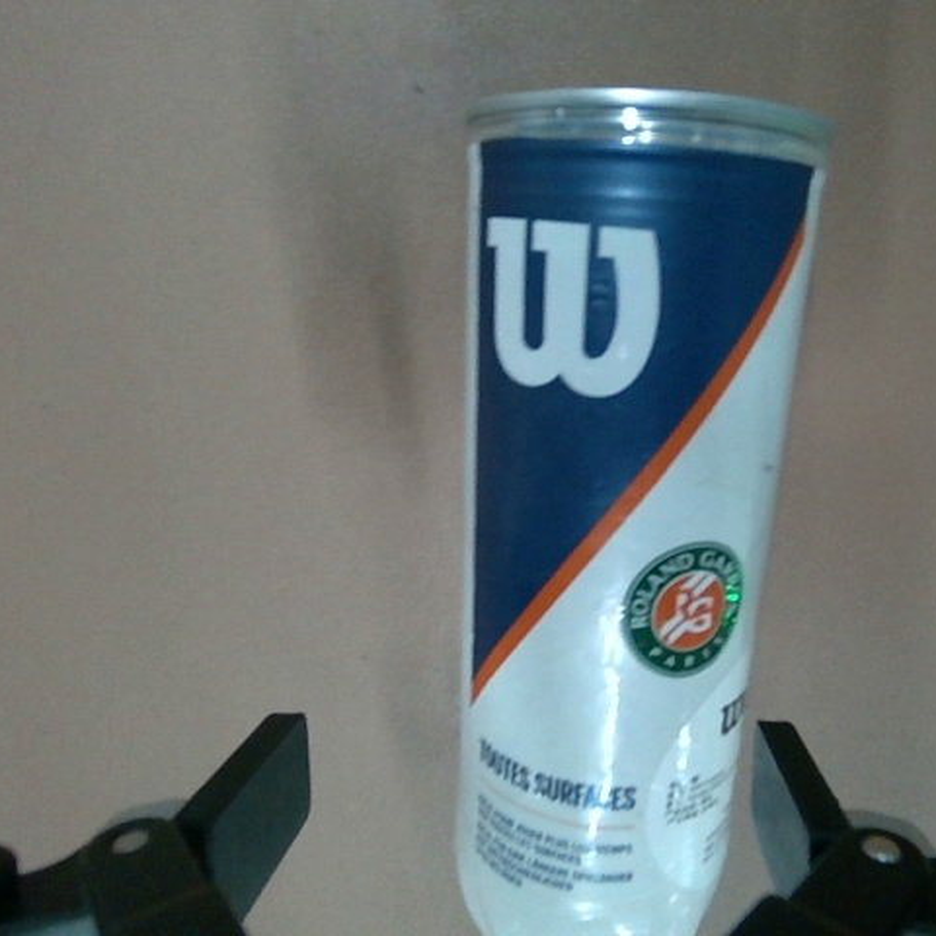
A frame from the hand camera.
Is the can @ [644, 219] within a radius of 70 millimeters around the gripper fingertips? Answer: No.
